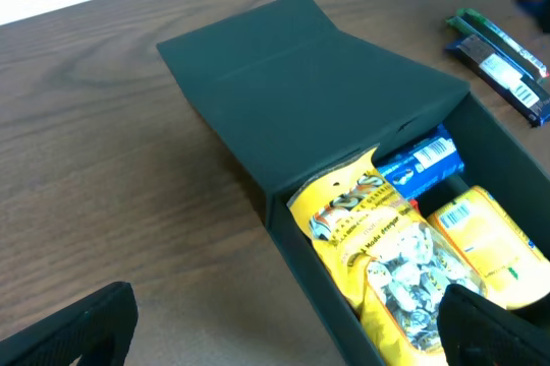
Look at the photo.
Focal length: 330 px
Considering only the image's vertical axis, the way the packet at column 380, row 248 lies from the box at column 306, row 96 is down.
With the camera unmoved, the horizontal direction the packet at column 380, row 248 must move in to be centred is left.
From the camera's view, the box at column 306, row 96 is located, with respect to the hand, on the right.
